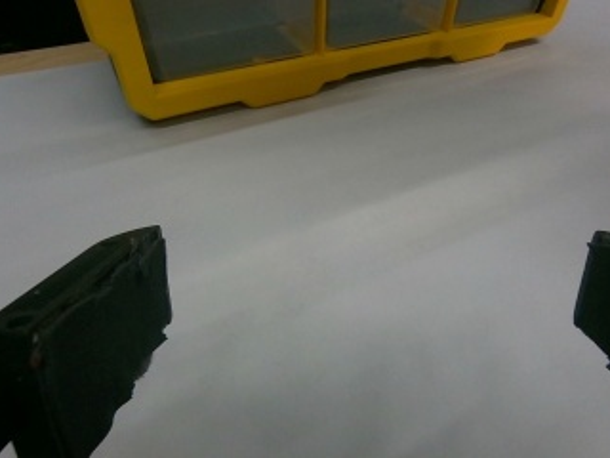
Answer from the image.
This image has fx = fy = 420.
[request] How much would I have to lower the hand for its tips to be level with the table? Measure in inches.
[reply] Roughly 2.7 inches.
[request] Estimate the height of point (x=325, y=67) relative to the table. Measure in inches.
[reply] Roughly 0.8 inches.
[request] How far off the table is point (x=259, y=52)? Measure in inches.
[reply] Roughly 1.3 inches.
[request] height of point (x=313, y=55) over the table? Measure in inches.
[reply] Roughly 1.0 inches.
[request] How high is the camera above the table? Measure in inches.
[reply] Roughly 6.1 inches.
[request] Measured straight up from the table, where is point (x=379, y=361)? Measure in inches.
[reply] Roughly 0.0 inches.
